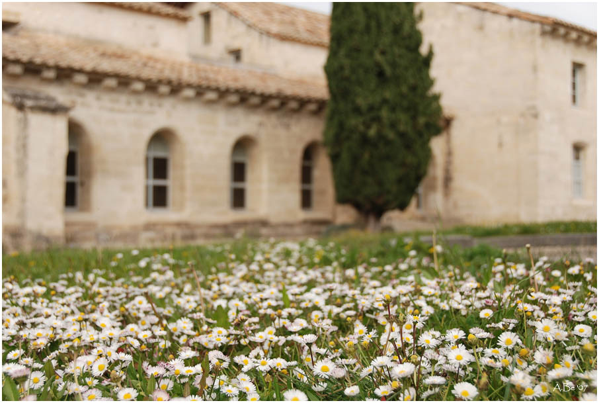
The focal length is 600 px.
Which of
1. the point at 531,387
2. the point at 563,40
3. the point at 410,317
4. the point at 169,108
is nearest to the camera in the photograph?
the point at 531,387

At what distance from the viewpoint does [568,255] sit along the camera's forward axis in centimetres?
552

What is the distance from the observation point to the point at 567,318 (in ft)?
10.6

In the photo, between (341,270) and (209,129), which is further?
(209,129)

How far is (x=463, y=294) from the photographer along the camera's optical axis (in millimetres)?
3695

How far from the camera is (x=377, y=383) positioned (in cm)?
246

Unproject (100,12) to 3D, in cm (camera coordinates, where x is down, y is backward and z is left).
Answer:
(-482, -1535, 508)

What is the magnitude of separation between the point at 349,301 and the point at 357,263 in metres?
1.86

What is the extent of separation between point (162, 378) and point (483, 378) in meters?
1.43

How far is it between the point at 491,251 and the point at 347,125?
31.8ft

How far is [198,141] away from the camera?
49.1 feet

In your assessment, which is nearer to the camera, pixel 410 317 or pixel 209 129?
pixel 410 317

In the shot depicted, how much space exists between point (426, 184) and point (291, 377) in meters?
18.3

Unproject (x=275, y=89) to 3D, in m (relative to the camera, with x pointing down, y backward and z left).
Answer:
(-2.93, -15.76, 0.63)

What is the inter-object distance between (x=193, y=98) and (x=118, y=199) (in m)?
3.17

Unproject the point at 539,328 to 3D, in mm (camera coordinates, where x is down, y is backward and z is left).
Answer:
(572, -2707, -1081)

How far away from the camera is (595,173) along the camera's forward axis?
20.1 m

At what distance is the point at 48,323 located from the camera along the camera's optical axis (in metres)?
3.44

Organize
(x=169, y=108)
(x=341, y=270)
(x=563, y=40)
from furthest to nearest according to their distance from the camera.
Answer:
1. (x=563, y=40)
2. (x=169, y=108)
3. (x=341, y=270)

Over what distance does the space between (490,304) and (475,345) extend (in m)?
0.92

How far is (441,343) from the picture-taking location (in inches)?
106

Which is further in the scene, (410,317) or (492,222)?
(492,222)

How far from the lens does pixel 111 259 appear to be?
7.48 meters
